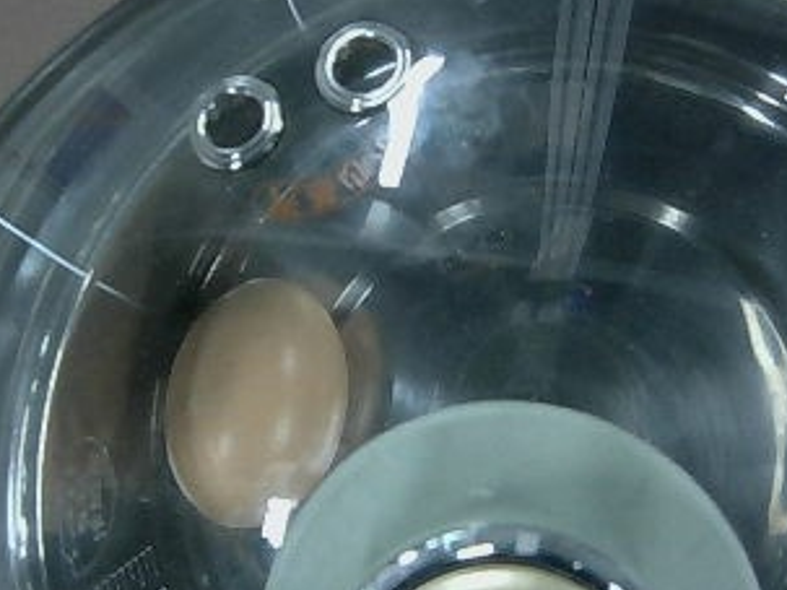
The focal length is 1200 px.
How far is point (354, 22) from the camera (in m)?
0.221
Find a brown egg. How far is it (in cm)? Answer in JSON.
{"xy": [258, 385], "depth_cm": 26.5}
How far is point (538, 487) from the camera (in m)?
0.157
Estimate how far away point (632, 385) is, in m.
0.285
